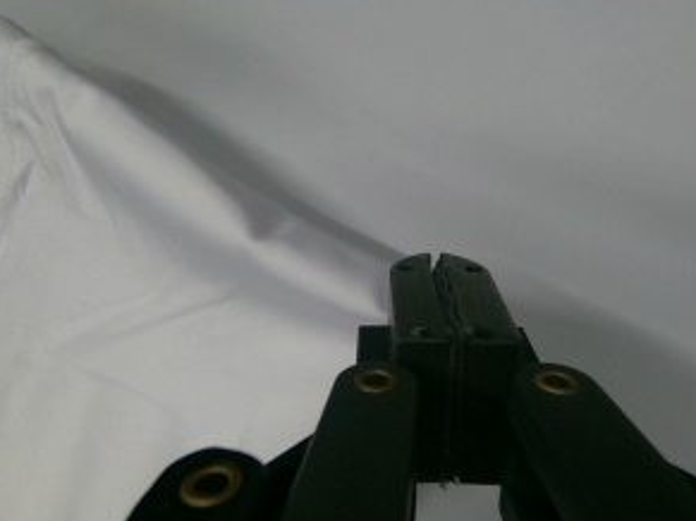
How much is the distance from the cloth seen at (116,331) to pixel (336,111) in inches? Reply in plain English. -> roughly 4.3 inches
Which would the camera see as farther away: pixel (237,397) or pixel (336,111)? Reply in plain English. -> Pixel (336,111) is more distant.
Can you measure pixel (328,333) to pixel (553,385) in inches? Reply in plain English. -> Approximately 2.8 inches.
Any idea how far pixel (147,407) is from pixel (237,397) in inches? Reply in plain English. -> Estimated: 1.3 inches.
